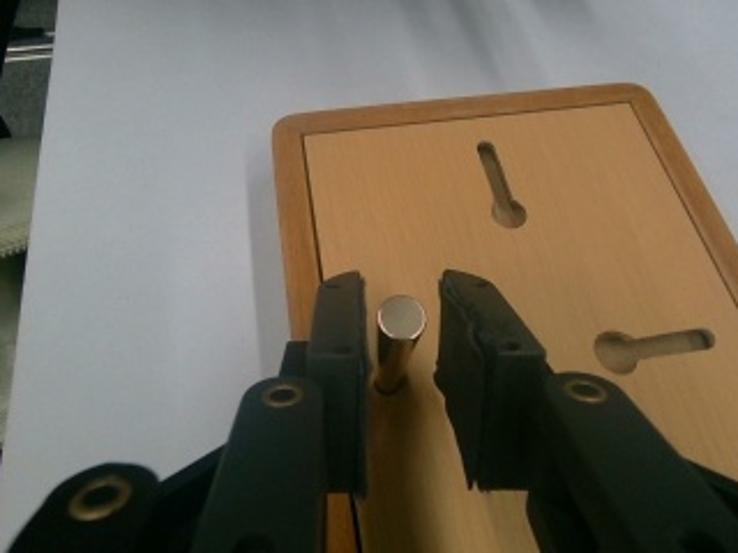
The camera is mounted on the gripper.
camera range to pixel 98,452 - 127 millimetres
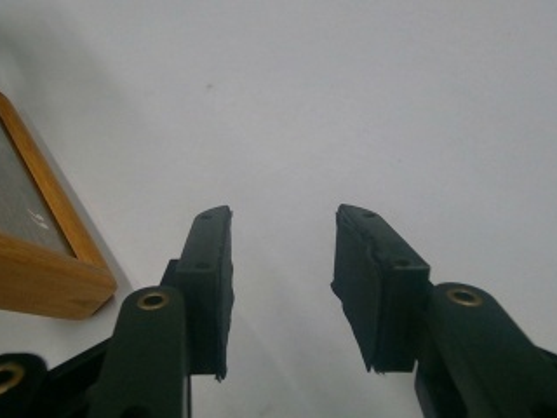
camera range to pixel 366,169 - 202 millimetres
